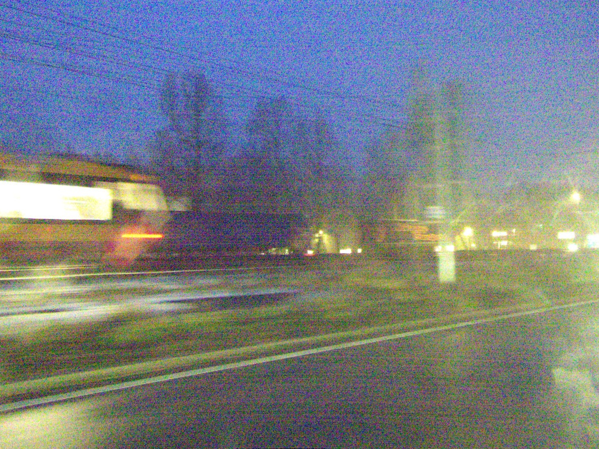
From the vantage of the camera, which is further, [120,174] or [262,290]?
[120,174]

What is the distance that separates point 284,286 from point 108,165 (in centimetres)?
802

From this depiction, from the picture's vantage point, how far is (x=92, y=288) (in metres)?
7.41

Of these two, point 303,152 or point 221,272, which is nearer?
point 221,272

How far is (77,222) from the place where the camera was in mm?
11948

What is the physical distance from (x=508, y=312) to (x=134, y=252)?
1141 centimetres

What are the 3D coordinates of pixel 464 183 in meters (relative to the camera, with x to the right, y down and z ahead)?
(4.15, -0.99, 9.39)

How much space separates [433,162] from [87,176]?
10920 mm

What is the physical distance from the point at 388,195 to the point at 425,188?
4477cm

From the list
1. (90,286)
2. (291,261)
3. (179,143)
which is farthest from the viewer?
(179,143)

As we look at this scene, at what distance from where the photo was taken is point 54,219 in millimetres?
11615

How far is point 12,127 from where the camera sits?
1106cm

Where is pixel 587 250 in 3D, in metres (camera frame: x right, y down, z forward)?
(16.66, 1.47, 21.66)

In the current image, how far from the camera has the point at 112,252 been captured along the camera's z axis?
12.7 m

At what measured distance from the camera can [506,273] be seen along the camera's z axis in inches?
432

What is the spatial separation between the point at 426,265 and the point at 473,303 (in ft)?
20.2

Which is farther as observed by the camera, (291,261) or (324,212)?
(324,212)

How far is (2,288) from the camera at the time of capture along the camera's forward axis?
700 centimetres

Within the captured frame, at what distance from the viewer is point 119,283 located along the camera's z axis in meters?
7.86

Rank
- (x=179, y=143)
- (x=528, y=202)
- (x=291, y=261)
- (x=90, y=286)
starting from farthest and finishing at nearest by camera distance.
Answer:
(x=179, y=143) > (x=528, y=202) > (x=291, y=261) > (x=90, y=286)

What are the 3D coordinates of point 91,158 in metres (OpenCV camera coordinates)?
(-7.01, -2.13, 12.28)

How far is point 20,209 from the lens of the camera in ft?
36.6

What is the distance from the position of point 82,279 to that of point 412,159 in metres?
8.91
